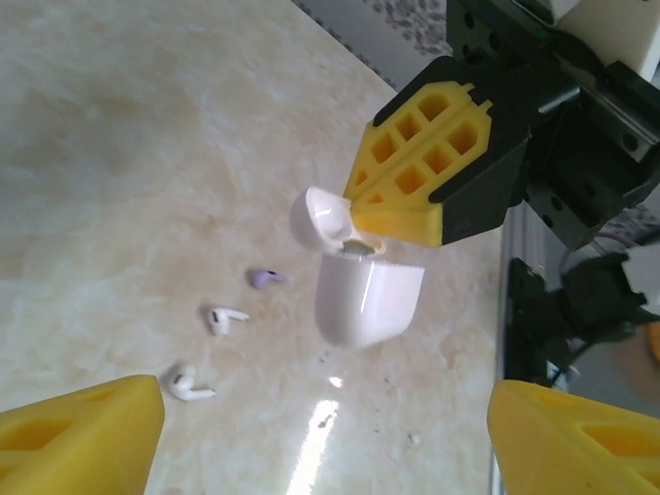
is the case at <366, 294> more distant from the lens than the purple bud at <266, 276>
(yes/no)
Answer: No
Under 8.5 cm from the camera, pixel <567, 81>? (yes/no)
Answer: No
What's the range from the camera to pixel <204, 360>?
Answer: Approx. 30.0 cm
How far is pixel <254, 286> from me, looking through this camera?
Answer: Approx. 34.7 cm
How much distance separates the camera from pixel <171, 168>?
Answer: Approx. 35.1 cm
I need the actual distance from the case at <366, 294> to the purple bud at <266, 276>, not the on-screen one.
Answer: Approx. 23.0 cm
